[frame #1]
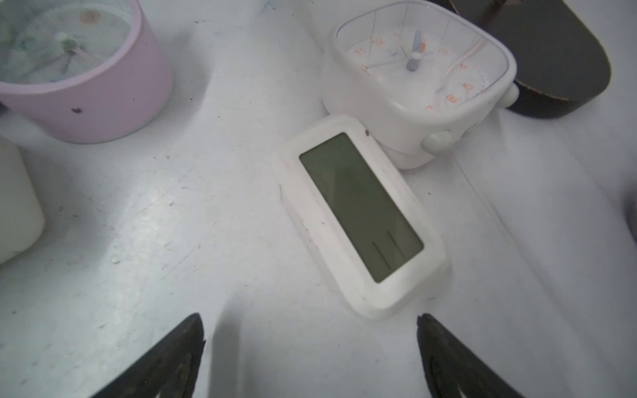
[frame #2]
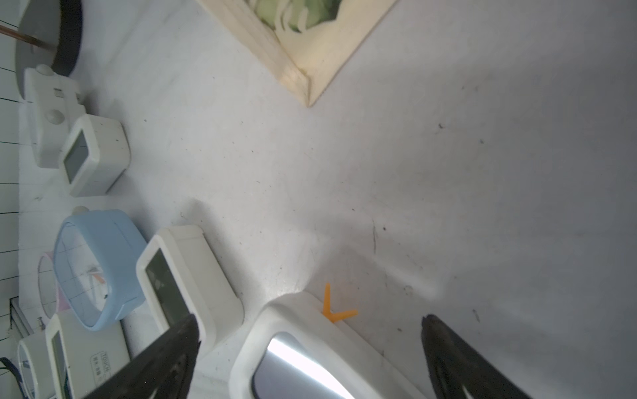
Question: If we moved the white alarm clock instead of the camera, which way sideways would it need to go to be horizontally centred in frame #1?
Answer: left

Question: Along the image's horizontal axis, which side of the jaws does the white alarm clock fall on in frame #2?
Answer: left

